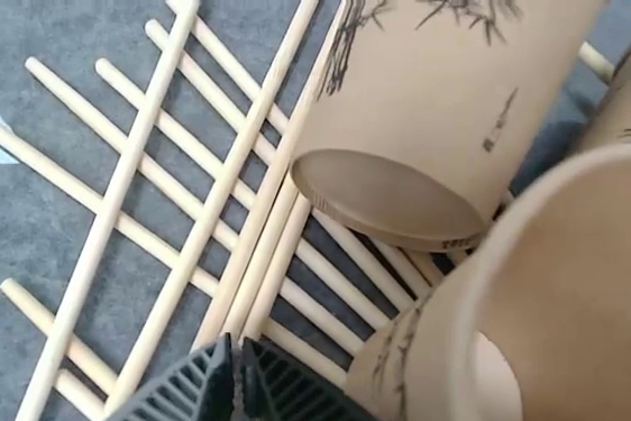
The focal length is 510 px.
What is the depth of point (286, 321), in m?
0.155
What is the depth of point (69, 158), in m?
0.159
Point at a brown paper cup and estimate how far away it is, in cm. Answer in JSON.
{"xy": [437, 94], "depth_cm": 10.5}
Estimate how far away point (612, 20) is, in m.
0.200
